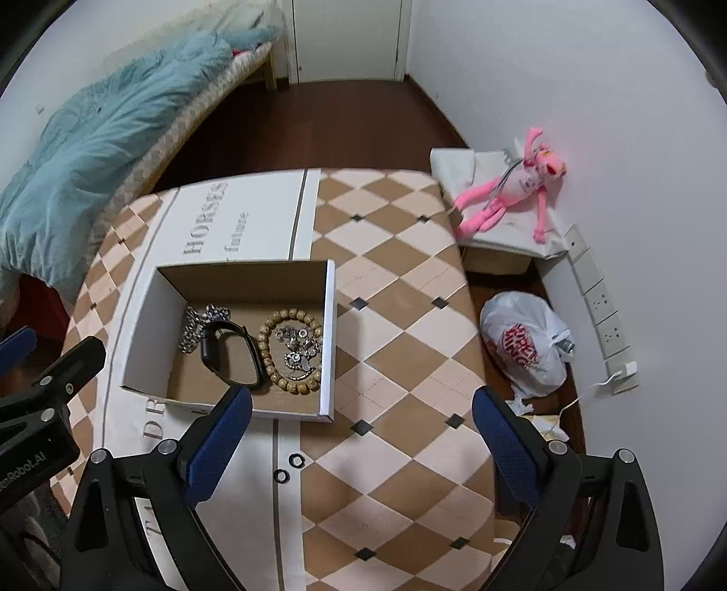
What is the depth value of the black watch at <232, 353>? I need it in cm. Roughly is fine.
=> about 25 centimeters
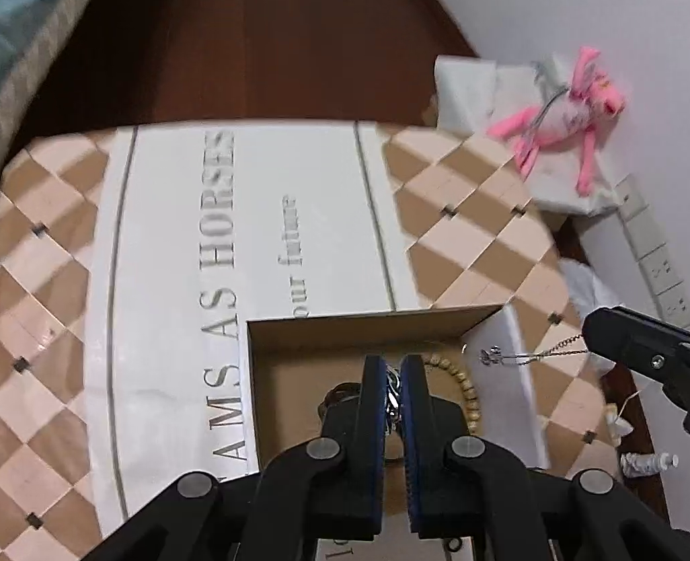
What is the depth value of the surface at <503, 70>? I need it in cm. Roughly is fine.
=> about 89 centimeters
